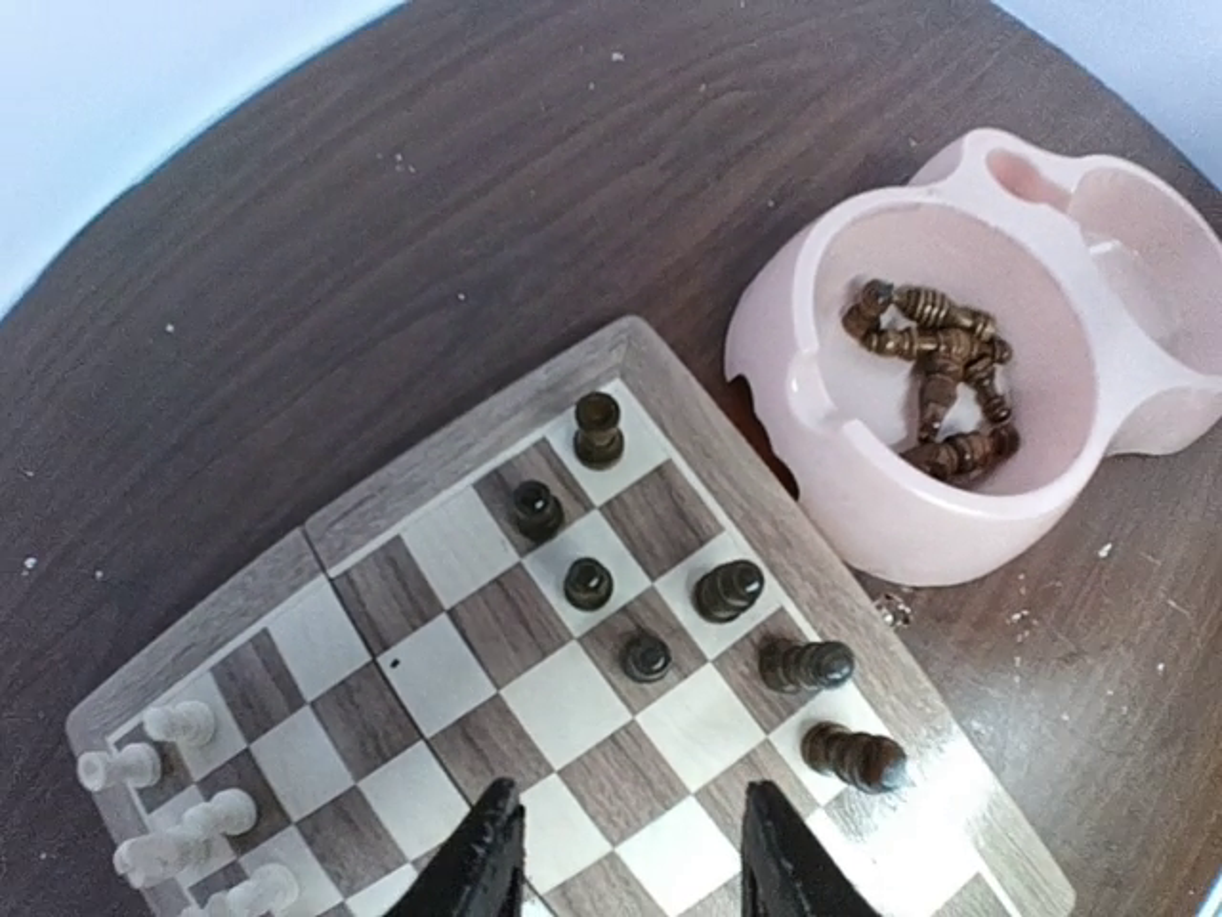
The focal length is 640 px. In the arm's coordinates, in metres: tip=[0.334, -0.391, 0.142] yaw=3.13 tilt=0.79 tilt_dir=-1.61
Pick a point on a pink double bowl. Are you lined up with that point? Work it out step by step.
Pink double bowl: at (1093, 262)
Spot straight below the gripper: (627, 762)
Error right in the image ≈ 0.201 m
Error up in the image ≈ 0.181 m
Image right, in the arm's axes = (cos(yaw), sin(yaw)) = (cos(3.13), sin(3.13)) = (-1.000, 0.012)
Image up, in the arm's axes = (-sin(yaw), cos(yaw)) = (-0.012, -1.000)
Move = error right × image right + error up × image up = 0.201 × (-1.000, 0.012) + 0.181 × (-0.012, -1.000) = (-0.203, -0.179) m
New position = tip + move = (0.334, -0.391) + (-0.203, -0.179) = (0.131, -0.570) m
Distance to move = √((-0.203)² + (-0.179)²) = 0.271 m
Lined up (within 0.02 m)? 0.271 ≥ 0.02, so no
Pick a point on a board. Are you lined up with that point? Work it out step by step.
Board: at (396, 660)
Spot straight below the gripper: (627, 762)
Error right in the image ≈ -0.074 m
Error up in the image ≈ 0.029 m
Image right, in the arm's axes = (cos(yaw), sin(yaw)) = (cos(3.13), sin(3.13)) = (-1.000, 0.012)
Image up, in the arm's axes = (-sin(yaw), cos(yaw)) = (-0.012, -1.000)
Move = error right × image right + error up × image up = -0.074 × (-1.000, 0.012) + 0.029 × (-0.012, -1.000) = (0.074, -0.030) m
New position = tip + move = (0.334, -0.391) + (0.074, -0.030) = (0.408, -0.421) m
Distance to move = √(0.074² + (-0.030)²) = 0.080 m
Lined up (within 0.02 m)? 0.080 ≥ 0.02, so no
